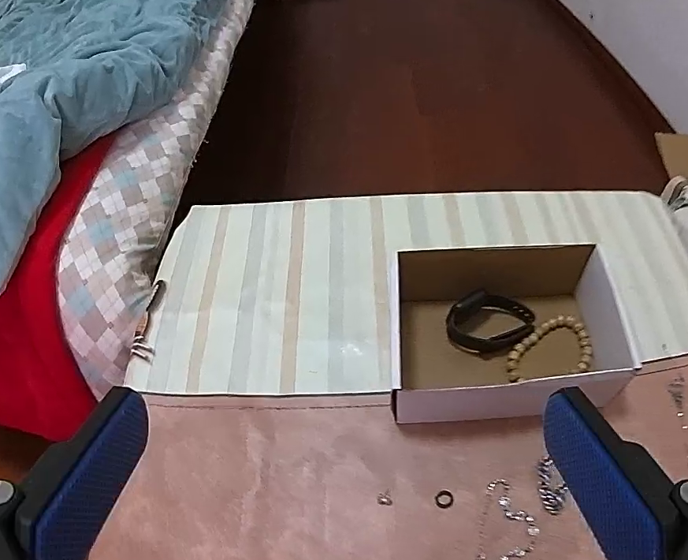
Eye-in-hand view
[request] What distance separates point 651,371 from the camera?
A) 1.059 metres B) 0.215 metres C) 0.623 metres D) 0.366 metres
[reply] D) 0.366 metres
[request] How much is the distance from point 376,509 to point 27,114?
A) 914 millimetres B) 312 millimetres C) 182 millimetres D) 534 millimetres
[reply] D) 534 millimetres
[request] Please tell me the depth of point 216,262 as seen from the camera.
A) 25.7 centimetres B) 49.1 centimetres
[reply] B) 49.1 centimetres
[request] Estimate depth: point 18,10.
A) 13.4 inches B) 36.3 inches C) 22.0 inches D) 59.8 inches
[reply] B) 36.3 inches
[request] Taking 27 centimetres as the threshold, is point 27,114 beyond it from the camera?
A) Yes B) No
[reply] A) Yes
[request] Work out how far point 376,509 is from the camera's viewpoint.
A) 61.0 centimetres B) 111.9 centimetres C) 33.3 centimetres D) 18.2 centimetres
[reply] C) 33.3 centimetres
